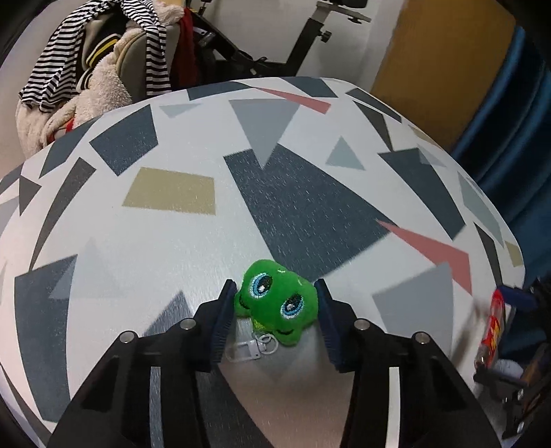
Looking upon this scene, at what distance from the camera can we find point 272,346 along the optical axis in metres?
0.112

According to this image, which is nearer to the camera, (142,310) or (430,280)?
(142,310)

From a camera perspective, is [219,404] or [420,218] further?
[420,218]

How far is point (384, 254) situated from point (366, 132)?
192 mm

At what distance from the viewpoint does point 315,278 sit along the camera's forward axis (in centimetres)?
13.9

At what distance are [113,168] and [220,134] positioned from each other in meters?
0.125

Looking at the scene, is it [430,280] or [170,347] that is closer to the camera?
[170,347]

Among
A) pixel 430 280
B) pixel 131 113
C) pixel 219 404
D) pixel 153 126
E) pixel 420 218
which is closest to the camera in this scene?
pixel 219 404

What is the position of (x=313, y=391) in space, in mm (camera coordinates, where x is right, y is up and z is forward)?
(23, -100, 98)

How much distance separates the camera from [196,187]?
169 mm

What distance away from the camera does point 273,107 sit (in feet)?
0.868

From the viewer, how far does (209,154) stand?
0.194 meters

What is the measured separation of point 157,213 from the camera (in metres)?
0.150

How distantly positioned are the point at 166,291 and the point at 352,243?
13.9cm

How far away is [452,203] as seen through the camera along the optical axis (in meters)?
0.216

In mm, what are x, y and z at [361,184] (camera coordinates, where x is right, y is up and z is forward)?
(86, 40, 199)

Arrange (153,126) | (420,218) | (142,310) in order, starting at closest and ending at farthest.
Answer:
(142,310) → (420,218) → (153,126)

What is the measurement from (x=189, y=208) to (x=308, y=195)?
0.099 m

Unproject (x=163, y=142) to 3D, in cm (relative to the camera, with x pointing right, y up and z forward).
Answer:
(-12.3, 9.1, 19.9)

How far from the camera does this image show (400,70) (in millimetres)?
352

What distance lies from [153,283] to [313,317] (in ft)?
0.338

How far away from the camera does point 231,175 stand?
182 mm

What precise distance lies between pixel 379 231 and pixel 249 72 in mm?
685
